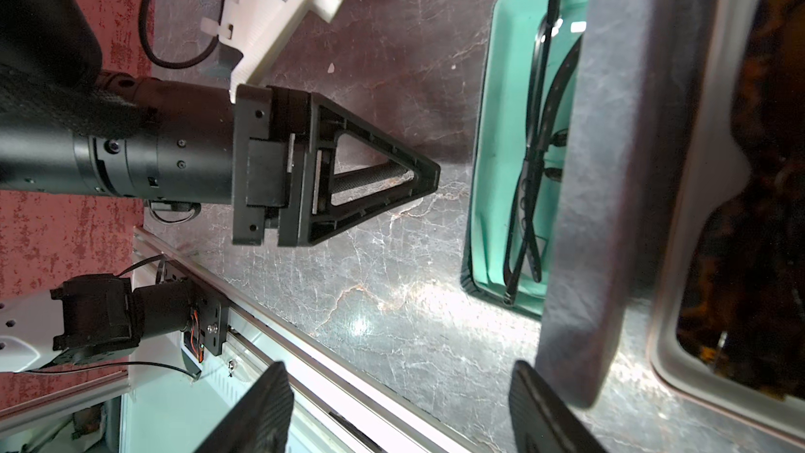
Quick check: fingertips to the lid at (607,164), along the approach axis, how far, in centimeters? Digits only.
2.5

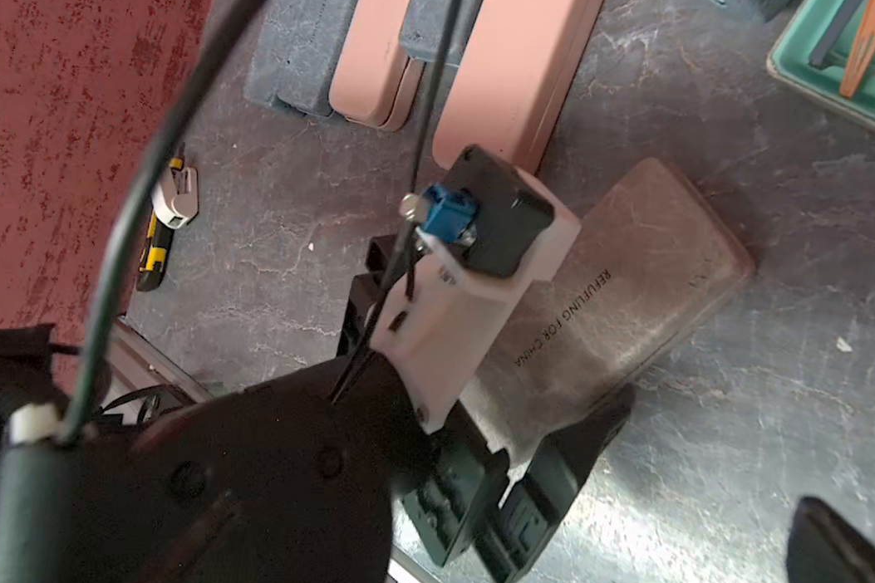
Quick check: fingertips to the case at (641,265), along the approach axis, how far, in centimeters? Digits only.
16.4

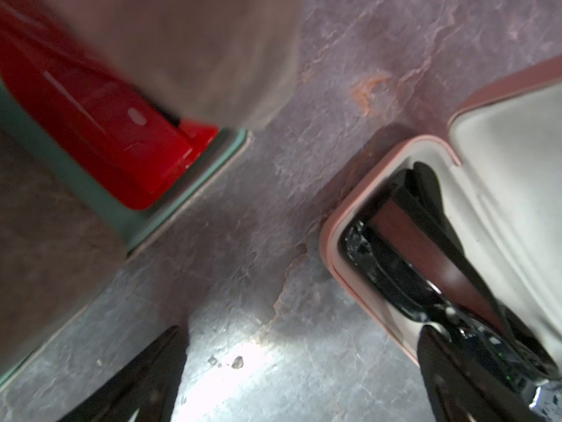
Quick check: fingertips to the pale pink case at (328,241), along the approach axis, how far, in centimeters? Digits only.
1.4

